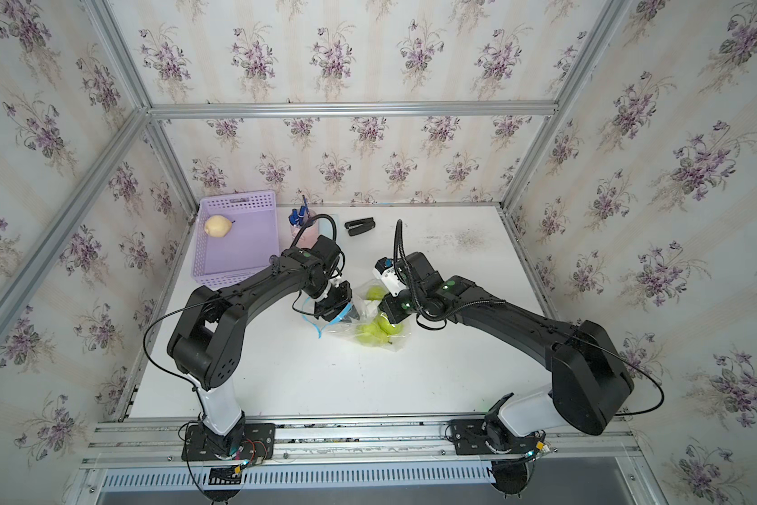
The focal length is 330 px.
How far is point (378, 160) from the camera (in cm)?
113.1
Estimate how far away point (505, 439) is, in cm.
66.0
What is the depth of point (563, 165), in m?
0.992
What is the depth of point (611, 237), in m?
0.832
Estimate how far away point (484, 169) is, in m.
1.168
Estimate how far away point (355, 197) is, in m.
1.249
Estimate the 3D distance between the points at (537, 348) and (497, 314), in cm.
7.5
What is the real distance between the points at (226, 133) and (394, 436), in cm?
96.9
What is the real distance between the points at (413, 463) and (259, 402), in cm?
40.4
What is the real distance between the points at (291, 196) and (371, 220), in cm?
31.9
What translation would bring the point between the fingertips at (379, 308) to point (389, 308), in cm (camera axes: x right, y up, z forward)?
1.2, 2.4, -10.5
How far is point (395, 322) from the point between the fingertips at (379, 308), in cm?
11.3
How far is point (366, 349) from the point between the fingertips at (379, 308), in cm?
11.4
